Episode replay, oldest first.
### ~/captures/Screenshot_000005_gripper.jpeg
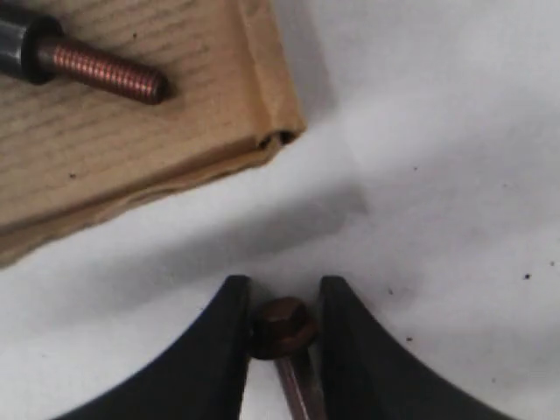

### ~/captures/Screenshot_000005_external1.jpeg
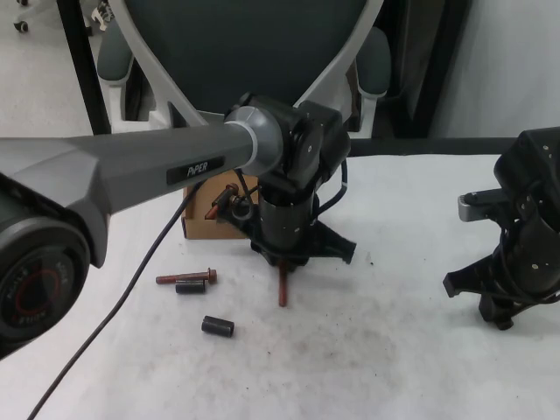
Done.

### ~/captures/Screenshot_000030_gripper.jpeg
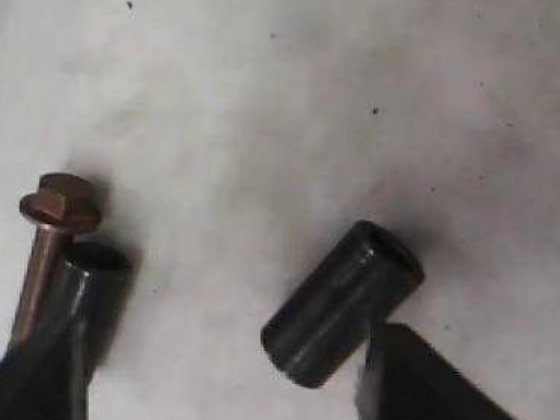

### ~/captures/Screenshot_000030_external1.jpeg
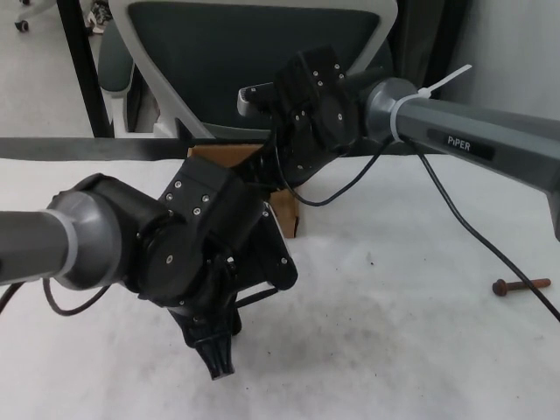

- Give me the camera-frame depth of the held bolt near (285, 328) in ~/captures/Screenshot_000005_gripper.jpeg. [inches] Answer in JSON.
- {"estimate_in": 4.4}
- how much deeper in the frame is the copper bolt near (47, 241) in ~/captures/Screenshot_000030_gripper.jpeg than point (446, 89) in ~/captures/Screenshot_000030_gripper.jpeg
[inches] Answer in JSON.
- {"estimate_in": 1.0}
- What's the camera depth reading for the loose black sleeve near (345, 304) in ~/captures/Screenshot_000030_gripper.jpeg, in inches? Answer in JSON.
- {"estimate_in": 5.9}
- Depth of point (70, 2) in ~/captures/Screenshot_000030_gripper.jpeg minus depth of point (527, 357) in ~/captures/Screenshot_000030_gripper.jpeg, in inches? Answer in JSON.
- {"estimate_in": 1.0}
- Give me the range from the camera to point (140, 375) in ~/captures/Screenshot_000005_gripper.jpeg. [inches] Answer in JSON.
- {"estimate_in": 2.8}
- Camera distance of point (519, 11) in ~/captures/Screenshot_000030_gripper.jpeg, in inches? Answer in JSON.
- {"estimate_in": 5.7}
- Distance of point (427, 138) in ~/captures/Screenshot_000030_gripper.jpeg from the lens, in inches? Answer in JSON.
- {"estimate_in": 6.1}
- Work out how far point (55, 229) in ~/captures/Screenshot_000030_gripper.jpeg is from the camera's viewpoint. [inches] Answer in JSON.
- {"estimate_in": 6.8}
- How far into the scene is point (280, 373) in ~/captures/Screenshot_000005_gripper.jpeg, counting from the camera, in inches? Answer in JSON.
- {"estimate_in": 4.6}
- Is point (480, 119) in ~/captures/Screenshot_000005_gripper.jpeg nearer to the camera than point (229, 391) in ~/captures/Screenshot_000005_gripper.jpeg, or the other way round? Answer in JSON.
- {"estimate": "point (229, 391) in ~/captures/Screenshot_000005_gripper.jpeg"}
